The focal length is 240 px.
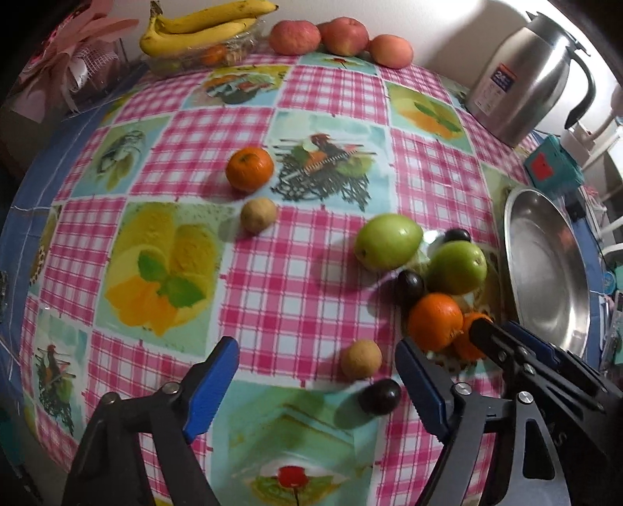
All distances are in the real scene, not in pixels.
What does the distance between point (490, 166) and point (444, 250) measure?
0.20 m

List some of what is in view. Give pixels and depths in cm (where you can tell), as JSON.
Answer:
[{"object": "small tan fruit", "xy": [361, 357], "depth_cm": 13.2}, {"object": "clear bowl", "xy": [231, 54]}, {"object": "steel thermos jug", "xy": [529, 74]}, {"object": "dark plum", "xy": [379, 396], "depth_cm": 12.7}]

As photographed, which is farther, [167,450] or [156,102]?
[156,102]

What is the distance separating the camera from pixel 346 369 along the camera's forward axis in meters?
0.14

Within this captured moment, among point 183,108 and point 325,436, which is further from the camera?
point 183,108

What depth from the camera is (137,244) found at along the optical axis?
0.16 m

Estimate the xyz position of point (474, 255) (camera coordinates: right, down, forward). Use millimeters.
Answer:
(102, -12, 129)

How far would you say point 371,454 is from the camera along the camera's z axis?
13.1cm

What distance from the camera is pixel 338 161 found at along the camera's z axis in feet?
0.64

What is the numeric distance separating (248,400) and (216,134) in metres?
0.23

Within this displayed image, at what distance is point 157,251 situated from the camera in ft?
0.52

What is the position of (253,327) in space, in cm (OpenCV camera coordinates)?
(-4.1, 3.5, 15.2)

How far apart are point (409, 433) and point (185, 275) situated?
0.20 m

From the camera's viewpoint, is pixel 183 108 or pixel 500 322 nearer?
pixel 500 322

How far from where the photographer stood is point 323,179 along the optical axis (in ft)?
0.62

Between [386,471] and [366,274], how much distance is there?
15.2 centimetres

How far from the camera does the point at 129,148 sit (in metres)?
0.18

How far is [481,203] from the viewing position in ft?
0.67
